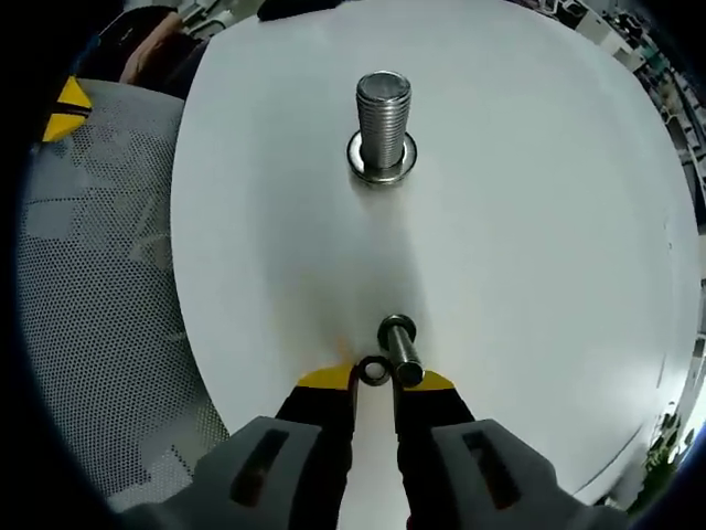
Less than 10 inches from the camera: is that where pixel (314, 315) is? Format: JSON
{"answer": true}

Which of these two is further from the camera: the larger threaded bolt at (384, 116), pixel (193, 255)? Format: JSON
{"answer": "pixel (193, 255)"}

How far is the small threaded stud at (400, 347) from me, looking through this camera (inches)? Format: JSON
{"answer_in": 3.2}

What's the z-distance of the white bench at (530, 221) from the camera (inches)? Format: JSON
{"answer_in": 4.8}

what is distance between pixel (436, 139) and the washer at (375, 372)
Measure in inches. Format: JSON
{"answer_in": 5.6}

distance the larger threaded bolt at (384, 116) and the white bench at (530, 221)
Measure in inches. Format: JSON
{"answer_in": 4.5}

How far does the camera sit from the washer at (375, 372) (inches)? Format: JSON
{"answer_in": 4.7}

